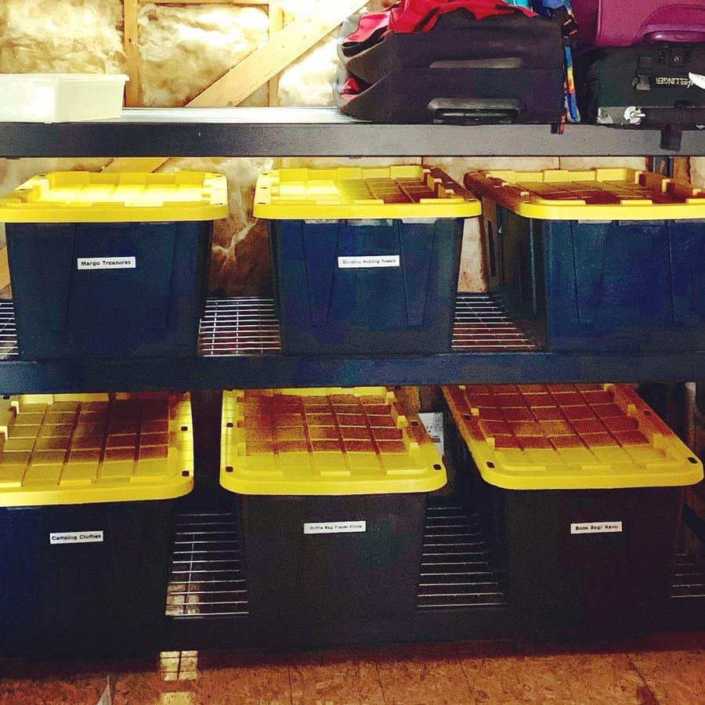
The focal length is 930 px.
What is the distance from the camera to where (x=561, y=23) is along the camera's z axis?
84.0 inches

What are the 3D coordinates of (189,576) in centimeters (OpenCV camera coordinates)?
(-45, 62, 259)

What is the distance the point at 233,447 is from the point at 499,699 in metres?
0.90

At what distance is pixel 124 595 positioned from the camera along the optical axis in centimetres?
230

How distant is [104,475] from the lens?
2.24 meters

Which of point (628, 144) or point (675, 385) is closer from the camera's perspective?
point (628, 144)

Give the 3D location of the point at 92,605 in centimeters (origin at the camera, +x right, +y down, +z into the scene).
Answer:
(-64, 62, 229)

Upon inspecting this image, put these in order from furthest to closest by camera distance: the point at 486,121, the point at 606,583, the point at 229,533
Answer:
1. the point at 229,533
2. the point at 606,583
3. the point at 486,121

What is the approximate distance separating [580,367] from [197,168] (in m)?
1.38

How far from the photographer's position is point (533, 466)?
231 centimetres

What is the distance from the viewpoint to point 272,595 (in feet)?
7.67

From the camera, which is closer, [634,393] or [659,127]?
[659,127]

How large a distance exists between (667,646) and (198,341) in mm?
1472

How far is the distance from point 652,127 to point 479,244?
104cm

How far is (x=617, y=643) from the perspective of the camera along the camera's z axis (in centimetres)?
249

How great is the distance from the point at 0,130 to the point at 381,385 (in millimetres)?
1004

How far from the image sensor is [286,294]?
7.08ft

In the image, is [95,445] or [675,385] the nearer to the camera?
[95,445]

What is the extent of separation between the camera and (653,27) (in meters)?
2.09

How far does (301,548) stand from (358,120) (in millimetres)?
1036

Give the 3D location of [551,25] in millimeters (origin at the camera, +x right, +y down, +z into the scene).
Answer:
(430, -707, 2016)

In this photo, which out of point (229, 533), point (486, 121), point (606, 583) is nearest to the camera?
point (486, 121)

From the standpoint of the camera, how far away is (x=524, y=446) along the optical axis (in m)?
2.43
